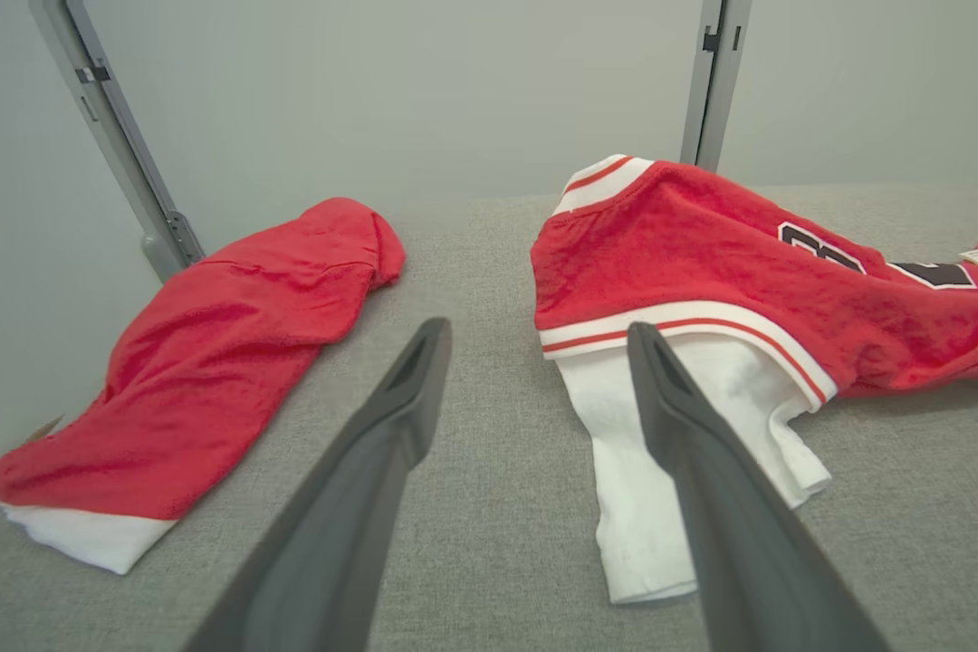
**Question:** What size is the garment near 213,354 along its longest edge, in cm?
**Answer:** close to 26.3 centimetres

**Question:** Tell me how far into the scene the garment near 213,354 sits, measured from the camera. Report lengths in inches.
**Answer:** It's 8.8 inches away.

